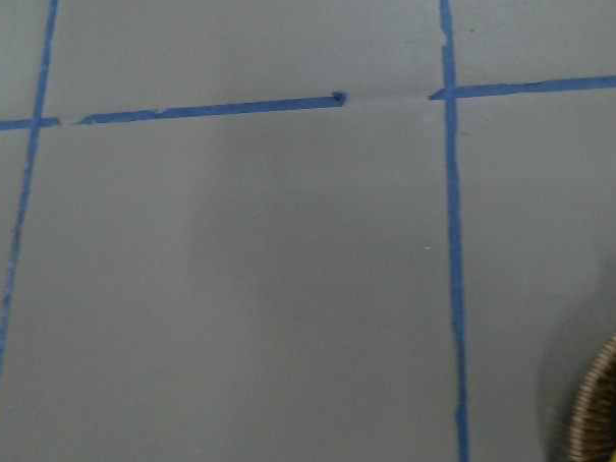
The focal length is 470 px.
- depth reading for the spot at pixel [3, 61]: 48.7 cm
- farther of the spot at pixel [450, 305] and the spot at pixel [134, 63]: the spot at pixel [134, 63]
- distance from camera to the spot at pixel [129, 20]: 47.0 cm
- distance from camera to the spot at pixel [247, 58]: 43.8 cm
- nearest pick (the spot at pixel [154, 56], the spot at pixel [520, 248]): the spot at pixel [520, 248]
